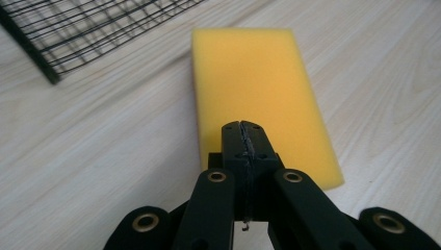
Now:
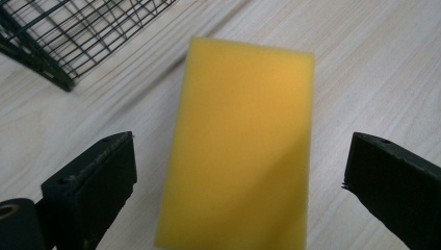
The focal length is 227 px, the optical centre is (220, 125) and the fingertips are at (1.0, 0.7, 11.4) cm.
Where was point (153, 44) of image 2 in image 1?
[142, 52]
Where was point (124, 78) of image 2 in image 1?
[110, 78]
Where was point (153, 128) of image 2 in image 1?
[140, 117]
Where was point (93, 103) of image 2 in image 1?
[75, 97]
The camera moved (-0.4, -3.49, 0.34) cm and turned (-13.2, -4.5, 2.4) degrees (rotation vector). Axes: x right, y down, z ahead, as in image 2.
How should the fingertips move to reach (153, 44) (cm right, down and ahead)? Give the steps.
Same point in image 1: (142, 52)
Lens distortion: small
Corrected for the turn = (142, 52) rotated by (13.2, 4.5, -2.4) degrees = (150, -5)
Parallax in y = -5 - 44 = -49 px
Pixels from centre = -5 - 125 = -130 px
Depth = (focal length · move down - pixels from centre · move ahead) / parallax = (227 · (-3.49) - (-130) · 0.34) / (-49) = (-792.23 - (-44.2)) / (-49) = -748.03 / (-49) = 15.3 cm
Right of the camera = (x - centre x) · depth / focal length = (153 - 220) · 15.3 / 227 = -4.5 cm
Down from the camera = (y - centre y) · depth / focal length = (44 - 125) · 15.3 / 227 = -5.5 cm
Offset = (right, down, depth) - fingertips = (-4.5, -5.5, 15.3) - (1.0, 0.7, 11.4) = (-5.5, -6.2, 3.9) cm
Between the fingers? no
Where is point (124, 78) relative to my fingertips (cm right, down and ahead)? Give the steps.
Same point in image 1: (110, 78)
Lens distortion: small
Corrected for the turn = (110, 78) rotated by (13.2, 4.5, -2.4) degrees = (121, 27)
Parallax in y = 27 - 78 = -51 px
Pixels from centre = 27 - 125 = -98 px
Depth = (focal length · move down - pixels from centre · move ahead) / parallax = (227 · (-3.49) - (-98) · 0.34) / (-51) = (-792.23 - (-33.32)) / (-51) = -758.91 / (-51) = 14.9 cm
Right of the camera = (x - centre x) · depth / focal length = (124 - 220) · 14.9 / 227 = -6.3 cm
Down from the camera = (y - centre y) · depth / focal length = (78 - 125) · 14.9 / 227 = -3.1 cm
Offset = (right, down, depth) - fingertips = (-6.3, -3.1, 14.9) - (1.0, 0.7, 11.4) = (-7.3, -3.8, 3.5) cm
Between the fingers? no
